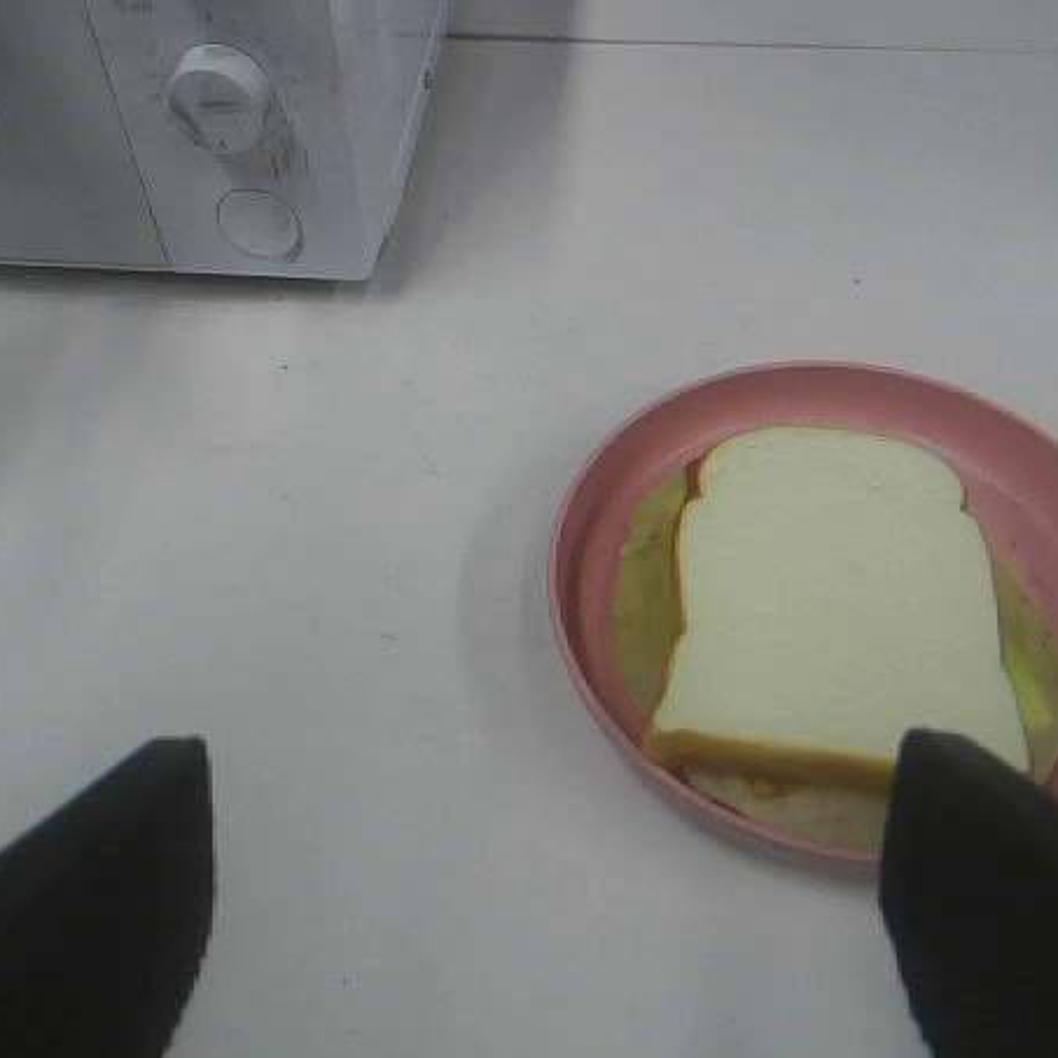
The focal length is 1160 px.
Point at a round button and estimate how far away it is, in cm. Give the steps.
Location: (255, 220)
Edge pixels: (220, 224), (300, 224)
Span in pixels = 300 - 220 = 80 px
True span ≈ 3.5 cm
Distance from the camera = focal length * true span / span in pixels = 1160 * 3.5 / 80 = 50.8 cm
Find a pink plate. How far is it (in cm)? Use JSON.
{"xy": [1049, 514], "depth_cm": 43.7}
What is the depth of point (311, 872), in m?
0.366
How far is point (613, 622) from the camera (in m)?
0.413
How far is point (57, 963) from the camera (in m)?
0.085
